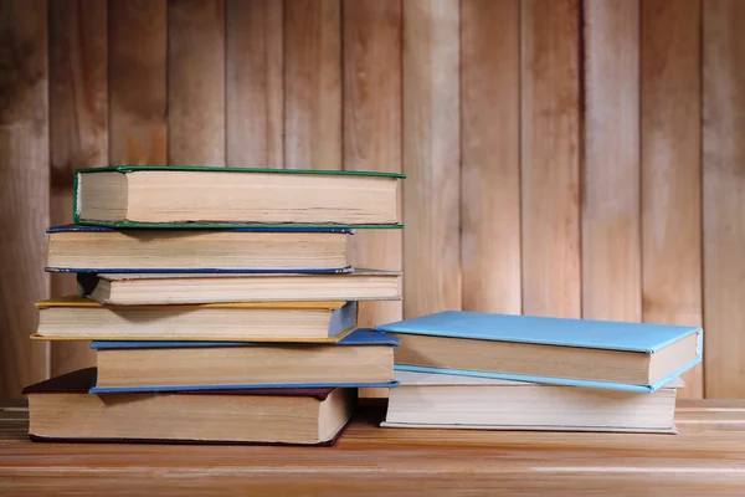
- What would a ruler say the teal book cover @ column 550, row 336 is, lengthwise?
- 222 millimeters or so.
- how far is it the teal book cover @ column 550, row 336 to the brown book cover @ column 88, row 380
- Just about 306 millimeters.
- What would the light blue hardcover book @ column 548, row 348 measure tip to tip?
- It's 217 millimeters long.
